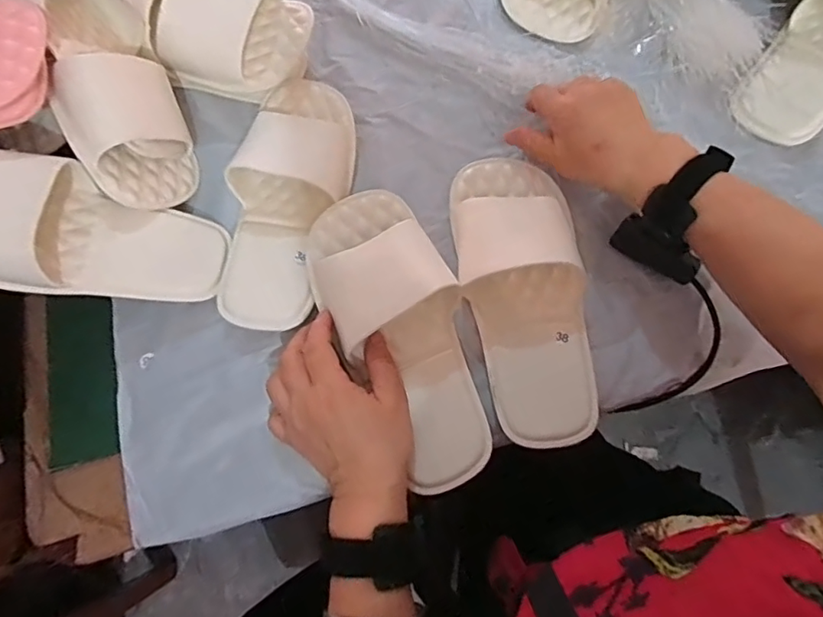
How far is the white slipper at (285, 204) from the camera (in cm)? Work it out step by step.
Edge pixels: (320, 81), (240, 327)
True size parallel to the image plane ≈ 21.9 cm
Apparent size = √((320 - 240)² + (327 - 81)²) = 259 px
Focal length ≈ 530 px
Distance = focal length · true size / apparent size = 530 · 21.9 / 259 = 44.8 cm
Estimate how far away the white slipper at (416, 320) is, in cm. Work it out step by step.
Edge pixels: (338, 200), (477, 474)
True size parallel to the image plane ≈ 23.4 cm
Apparent size = √((477 - 338)² + (474 - 200)²) = 307 px
Distance = focal length · true size / apparent size = 530 · 23.4 / 307 = 40.4 cm
